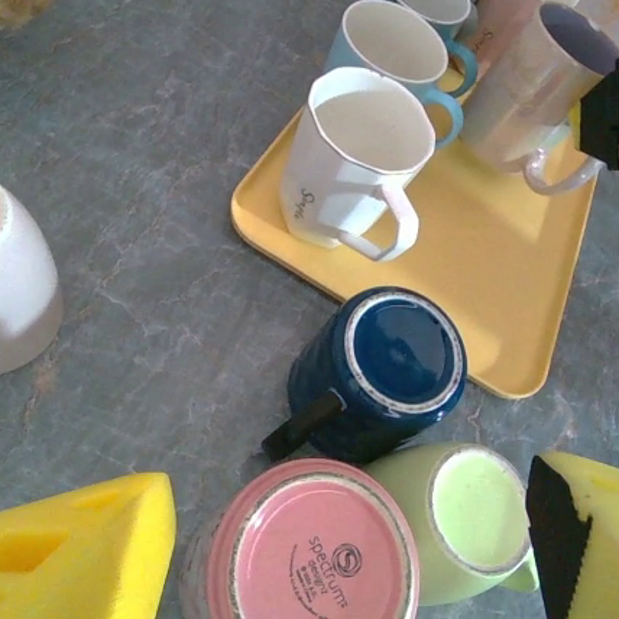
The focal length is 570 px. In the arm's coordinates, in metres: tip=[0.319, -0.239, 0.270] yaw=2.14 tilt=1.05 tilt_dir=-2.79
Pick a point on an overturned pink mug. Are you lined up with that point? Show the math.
Overturned pink mug: at (292, 567)
Spot straight below the gripper: (215, 559)
Offset right in the image: about 0.029 m
Offset up in the image: about -0.002 m
Image right, in the arm's axes = (cos(yaw), sin(yaw)) = (cos(2.14), sin(2.14)) = (-0.539, 0.842)
Image up, in the arm's axes = (-sin(yaw), cos(yaw)) = (-0.842, -0.539)
Move = offset right * image right + offset up * image up = 0.029 * (-0.539, 0.842) + (-0.002) * (-0.842, -0.539) = (-0.014, 0.025) m
New position = tip + move = (0.319, -0.239) + (-0.014, 0.025) = (0.305, -0.214) m
Length of the move = sqrt((-0.014)^2 + 0.025^2) = 0.029 m
Lined up (within 0.02 m)? 0.029 >= 0.02, so no
